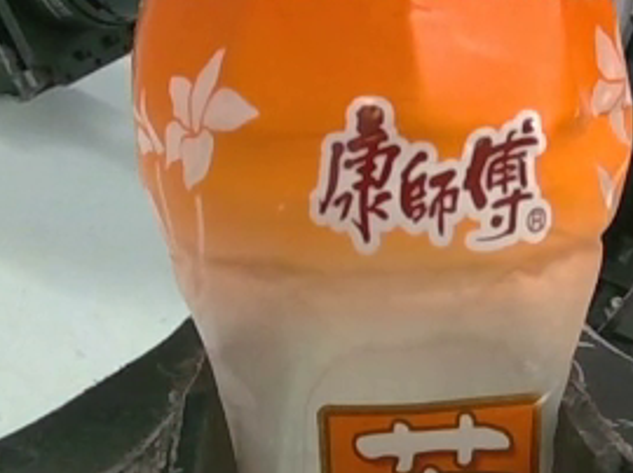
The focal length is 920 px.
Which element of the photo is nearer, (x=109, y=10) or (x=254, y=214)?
(x=254, y=214)

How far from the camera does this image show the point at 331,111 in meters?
0.085

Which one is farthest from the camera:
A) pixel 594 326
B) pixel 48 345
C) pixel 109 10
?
pixel 594 326

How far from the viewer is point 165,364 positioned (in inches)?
4.34

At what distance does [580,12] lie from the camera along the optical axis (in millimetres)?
93

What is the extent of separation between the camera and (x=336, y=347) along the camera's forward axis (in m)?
0.092

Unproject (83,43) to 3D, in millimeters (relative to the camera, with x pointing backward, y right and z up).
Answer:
(-485, -121, 101)

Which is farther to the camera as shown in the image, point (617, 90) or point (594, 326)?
point (594, 326)

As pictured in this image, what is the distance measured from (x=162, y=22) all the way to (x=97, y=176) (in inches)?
18.27

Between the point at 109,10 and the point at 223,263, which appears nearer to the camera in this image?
the point at 223,263

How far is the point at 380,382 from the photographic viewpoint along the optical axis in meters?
0.093

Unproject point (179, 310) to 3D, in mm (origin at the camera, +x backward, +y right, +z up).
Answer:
(-506, -73, -39)

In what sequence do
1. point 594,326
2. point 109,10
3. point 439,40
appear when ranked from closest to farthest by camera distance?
point 439,40 < point 109,10 < point 594,326

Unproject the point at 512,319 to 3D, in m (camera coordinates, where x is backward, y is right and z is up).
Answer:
(-0.092, 0.020, -0.008)

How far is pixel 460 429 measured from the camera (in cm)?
8.4

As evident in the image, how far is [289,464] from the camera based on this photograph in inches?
2.96

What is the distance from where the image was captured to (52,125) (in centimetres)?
56.2

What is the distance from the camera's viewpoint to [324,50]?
0.278 feet

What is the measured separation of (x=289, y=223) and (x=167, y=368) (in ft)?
0.097

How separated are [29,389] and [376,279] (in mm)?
412

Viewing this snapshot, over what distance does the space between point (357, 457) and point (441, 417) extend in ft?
0.054
